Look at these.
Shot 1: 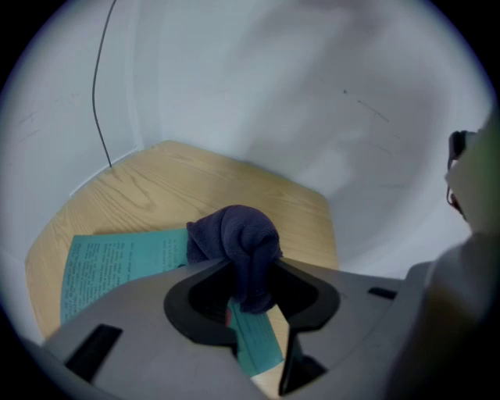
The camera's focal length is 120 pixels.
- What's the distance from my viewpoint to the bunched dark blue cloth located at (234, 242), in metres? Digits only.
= 0.089
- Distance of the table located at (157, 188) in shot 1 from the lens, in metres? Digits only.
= 0.210
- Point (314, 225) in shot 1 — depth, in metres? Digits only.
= 0.239
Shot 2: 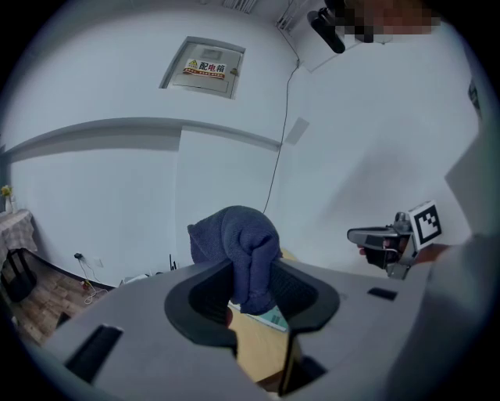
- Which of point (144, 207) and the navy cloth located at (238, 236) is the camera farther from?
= point (144, 207)
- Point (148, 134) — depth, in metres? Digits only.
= 0.582
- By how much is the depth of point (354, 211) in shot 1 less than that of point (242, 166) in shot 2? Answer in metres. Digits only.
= 0.427
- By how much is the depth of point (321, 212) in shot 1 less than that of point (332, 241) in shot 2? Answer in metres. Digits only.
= 0.250
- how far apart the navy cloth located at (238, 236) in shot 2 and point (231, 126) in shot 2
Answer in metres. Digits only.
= 0.729
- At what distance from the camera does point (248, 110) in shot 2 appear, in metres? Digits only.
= 0.648
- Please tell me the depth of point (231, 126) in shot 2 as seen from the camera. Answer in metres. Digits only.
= 0.637
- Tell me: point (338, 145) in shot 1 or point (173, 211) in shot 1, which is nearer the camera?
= point (173, 211) in shot 1
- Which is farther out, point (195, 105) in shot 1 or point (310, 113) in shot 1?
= point (195, 105) in shot 1
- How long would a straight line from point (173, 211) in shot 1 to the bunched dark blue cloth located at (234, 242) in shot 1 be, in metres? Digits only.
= 0.153
